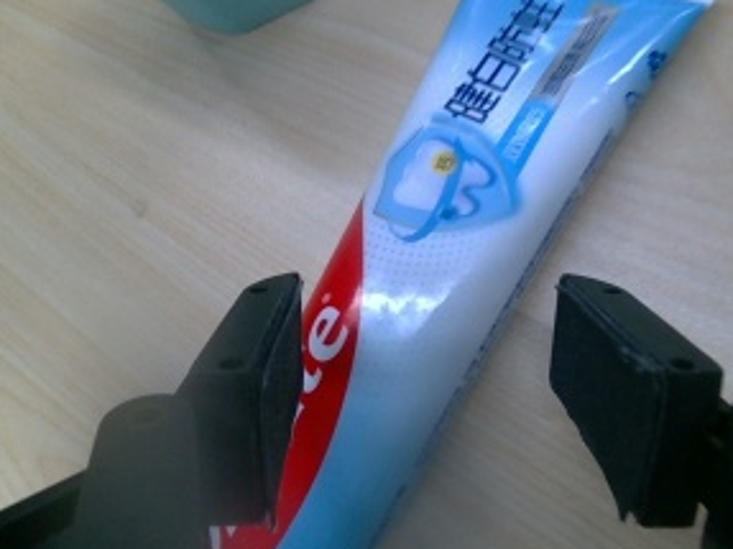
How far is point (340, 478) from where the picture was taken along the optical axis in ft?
0.379

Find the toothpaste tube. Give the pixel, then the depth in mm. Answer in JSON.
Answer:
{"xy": [478, 231], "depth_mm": 113}

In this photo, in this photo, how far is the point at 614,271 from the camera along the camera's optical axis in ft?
0.417

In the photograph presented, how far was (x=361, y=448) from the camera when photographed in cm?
11.5

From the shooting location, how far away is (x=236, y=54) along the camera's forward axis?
17.7 cm

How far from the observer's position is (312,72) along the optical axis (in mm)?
166

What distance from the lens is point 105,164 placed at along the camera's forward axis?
18.6cm

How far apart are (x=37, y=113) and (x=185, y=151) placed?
71 millimetres

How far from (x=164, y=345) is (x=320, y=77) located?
9.1 centimetres

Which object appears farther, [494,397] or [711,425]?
[494,397]

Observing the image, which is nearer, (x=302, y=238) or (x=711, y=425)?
(x=711, y=425)

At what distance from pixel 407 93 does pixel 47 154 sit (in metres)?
0.131

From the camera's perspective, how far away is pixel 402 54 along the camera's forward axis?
157 mm

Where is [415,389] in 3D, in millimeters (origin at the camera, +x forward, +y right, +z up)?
(115, 10, -24)

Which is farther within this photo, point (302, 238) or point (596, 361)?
point (302, 238)

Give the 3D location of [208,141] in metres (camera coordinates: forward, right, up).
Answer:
(0.174, -0.049, 0.041)

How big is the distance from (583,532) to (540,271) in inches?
2.31

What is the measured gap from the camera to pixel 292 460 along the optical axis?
0.118m
